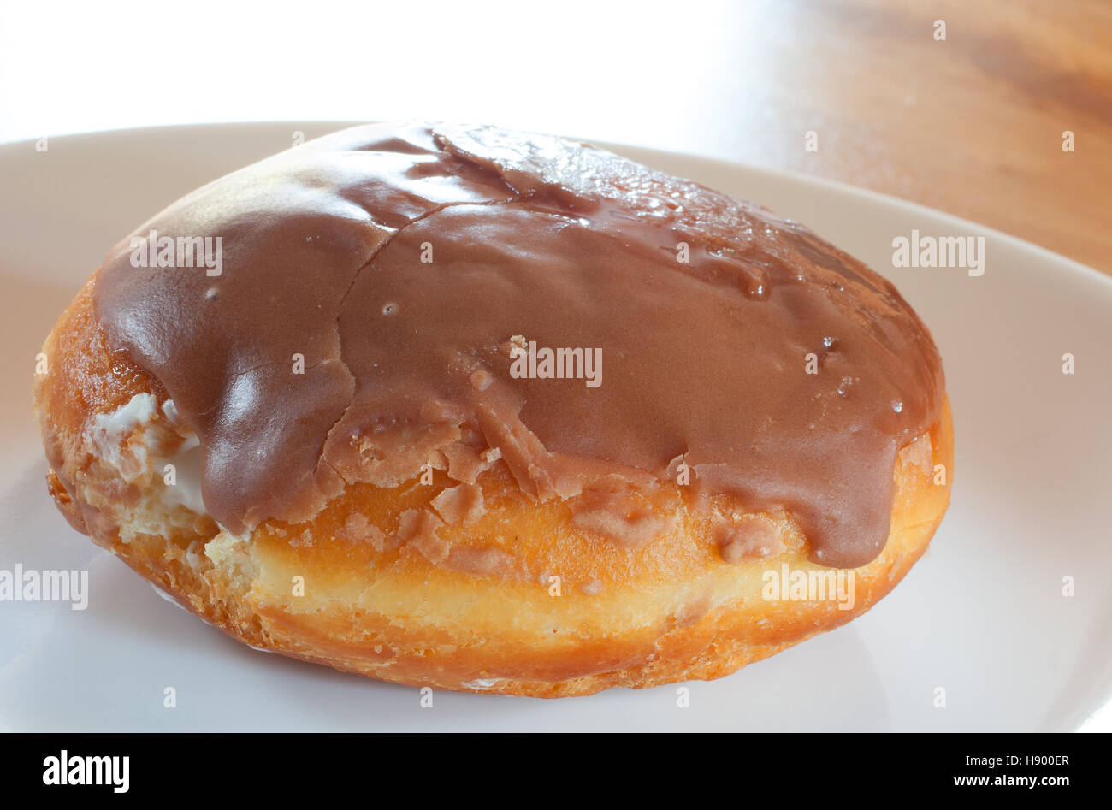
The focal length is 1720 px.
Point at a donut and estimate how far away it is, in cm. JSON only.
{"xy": [495, 416], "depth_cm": 16.6}
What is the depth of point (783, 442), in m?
0.172
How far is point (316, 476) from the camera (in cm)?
16.6
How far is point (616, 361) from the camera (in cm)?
17.1
